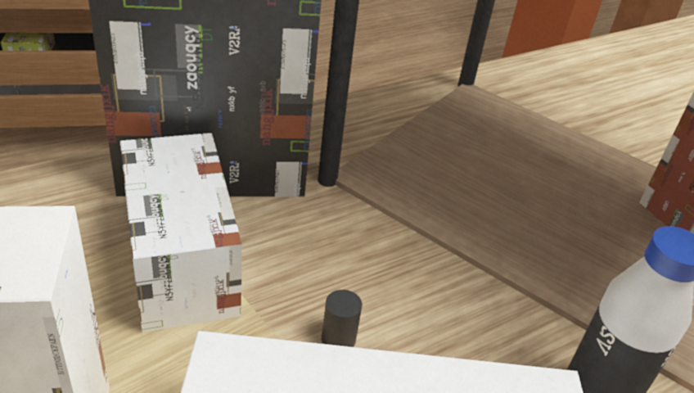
<question>Which is farther from the spot the photo was taken from, the bottle seen at <639, 318> or the box seen at <181, 232>?</question>
<answer>The box</answer>
<question>How far are the cylinder seen at <341, 318> and the bottle seen at <639, 318> from each other, in centimeters?</question>
<answer>18.1 cm</answer>
<question>distance camera the cylinder seen at <341, 318>
I need it in centimeters.</question>
<answer>45.5 cm</answer>
